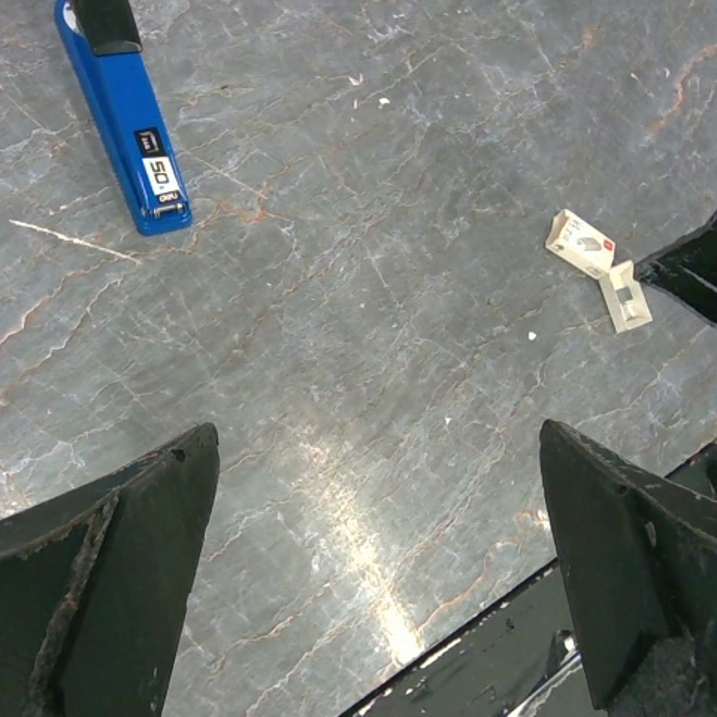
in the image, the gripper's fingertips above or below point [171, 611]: Above.
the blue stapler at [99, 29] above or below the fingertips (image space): Above.
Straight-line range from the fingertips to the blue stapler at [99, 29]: 28.3 cm.
